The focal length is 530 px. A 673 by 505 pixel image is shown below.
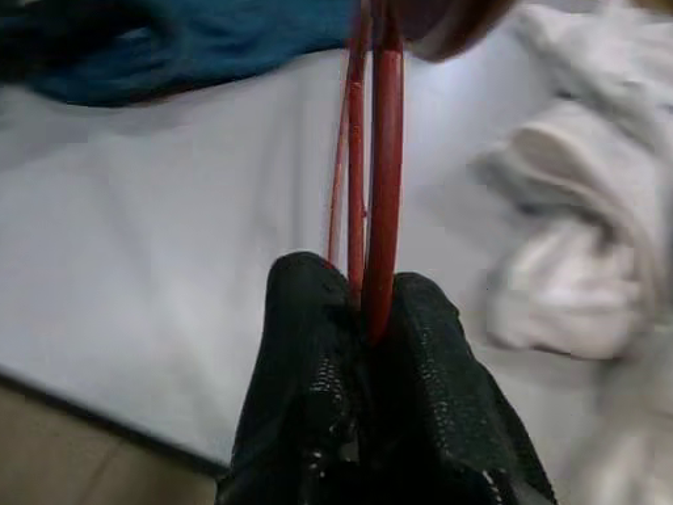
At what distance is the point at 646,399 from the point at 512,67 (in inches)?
12.74

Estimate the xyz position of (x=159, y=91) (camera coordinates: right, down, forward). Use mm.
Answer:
(-103, -94, 304)

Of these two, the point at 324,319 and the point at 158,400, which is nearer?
the point at 324,319

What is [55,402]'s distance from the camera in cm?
17.0

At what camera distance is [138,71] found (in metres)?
0.288

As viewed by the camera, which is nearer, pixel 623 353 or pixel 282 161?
pixel 623 353

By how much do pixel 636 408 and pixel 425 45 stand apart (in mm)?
165

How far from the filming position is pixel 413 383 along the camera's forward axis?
0.212 ft

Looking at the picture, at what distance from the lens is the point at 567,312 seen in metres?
0.214

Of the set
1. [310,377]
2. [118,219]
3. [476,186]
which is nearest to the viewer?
[310,377]

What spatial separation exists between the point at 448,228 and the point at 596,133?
0.086m

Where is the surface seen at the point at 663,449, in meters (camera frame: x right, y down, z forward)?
(0.099, 0.060, 0.166)

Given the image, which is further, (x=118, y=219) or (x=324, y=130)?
(x=324, y=130)

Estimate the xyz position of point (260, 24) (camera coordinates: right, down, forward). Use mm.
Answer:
(-56, -166, 382)

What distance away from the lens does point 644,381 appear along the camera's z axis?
18.4 cm

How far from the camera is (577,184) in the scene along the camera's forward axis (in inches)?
9.80

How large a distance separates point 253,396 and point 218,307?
0.148 meters

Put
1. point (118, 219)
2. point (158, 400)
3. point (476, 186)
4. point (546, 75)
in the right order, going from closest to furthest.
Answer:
1. point (158, 400)
2. point (118, 219)
3. point (476, 186)
4. point (546, 75)

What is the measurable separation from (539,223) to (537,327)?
0.063 metres

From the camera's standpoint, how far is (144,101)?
0.962ft

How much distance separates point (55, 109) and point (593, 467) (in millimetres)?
287

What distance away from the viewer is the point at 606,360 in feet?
0.705

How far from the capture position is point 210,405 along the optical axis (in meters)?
0.179
